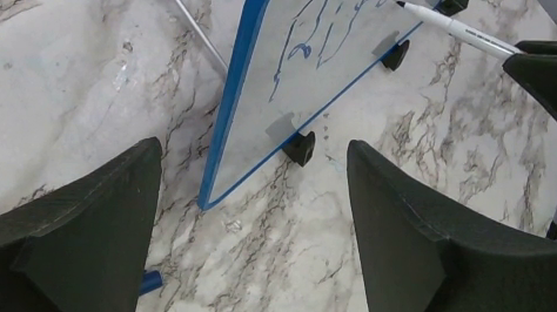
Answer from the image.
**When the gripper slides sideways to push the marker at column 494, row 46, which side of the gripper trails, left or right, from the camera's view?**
left

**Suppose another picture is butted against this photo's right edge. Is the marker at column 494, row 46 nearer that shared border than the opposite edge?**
yes

